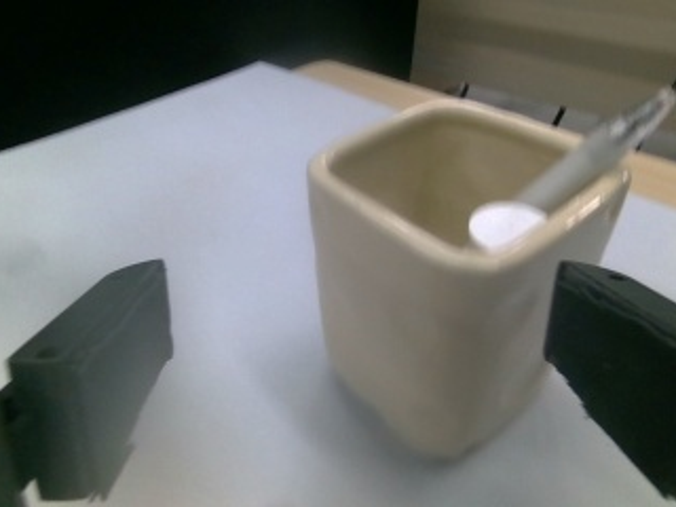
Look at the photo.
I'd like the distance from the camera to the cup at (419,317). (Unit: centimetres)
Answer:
13.0 cm
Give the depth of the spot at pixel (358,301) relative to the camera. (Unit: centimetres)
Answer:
15.4 cm
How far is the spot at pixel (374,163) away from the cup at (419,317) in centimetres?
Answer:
6.9 cm
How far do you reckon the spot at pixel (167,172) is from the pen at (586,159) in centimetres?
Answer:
32.1 cm
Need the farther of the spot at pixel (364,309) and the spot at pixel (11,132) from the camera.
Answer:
the spot at pixel (11,132)
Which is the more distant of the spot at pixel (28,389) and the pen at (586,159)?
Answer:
the pen at (586,159)
